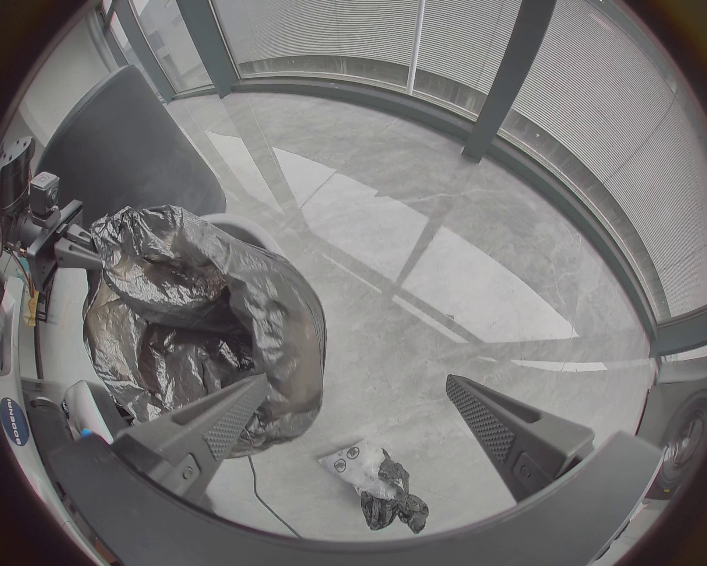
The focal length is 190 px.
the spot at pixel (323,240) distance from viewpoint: 0.425 metres
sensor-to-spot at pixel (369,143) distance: 0.518 metres
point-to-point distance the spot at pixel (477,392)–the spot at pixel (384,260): 0.351 metres
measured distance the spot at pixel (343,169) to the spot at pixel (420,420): 0.631 metres
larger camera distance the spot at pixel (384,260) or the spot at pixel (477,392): The spot at pixel (384,260)
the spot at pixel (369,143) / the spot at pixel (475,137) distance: 0.331 metres
